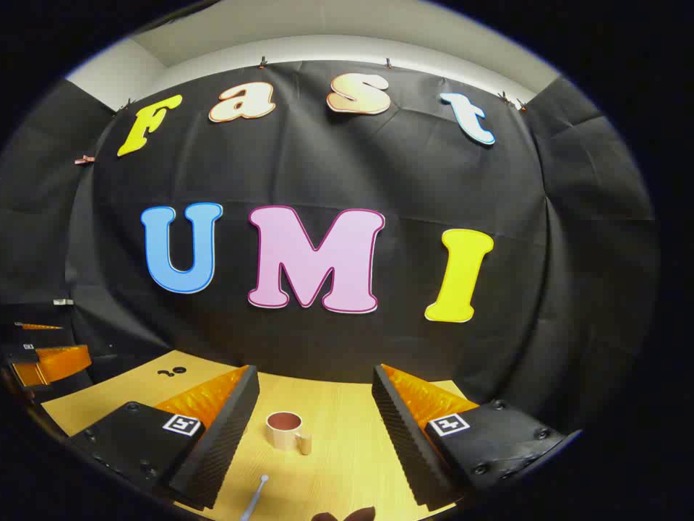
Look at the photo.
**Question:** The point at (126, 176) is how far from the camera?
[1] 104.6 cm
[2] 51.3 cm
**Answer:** [2]

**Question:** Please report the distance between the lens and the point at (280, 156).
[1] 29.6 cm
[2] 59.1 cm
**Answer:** [2]

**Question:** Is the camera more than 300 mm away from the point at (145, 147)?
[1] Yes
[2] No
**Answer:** [1]

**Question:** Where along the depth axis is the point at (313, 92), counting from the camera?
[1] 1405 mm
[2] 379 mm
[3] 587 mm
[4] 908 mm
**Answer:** [3]

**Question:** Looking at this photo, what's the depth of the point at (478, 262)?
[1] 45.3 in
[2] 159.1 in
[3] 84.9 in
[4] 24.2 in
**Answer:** [4]

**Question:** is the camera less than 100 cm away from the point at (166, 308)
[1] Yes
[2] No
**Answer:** [1]

